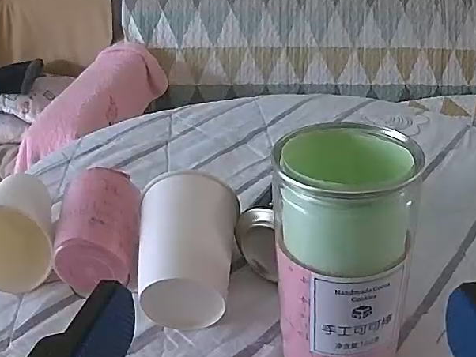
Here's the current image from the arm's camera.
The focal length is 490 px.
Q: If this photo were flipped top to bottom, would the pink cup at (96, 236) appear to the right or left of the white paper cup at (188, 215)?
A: left
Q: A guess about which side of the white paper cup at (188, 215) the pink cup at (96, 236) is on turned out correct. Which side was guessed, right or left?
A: left
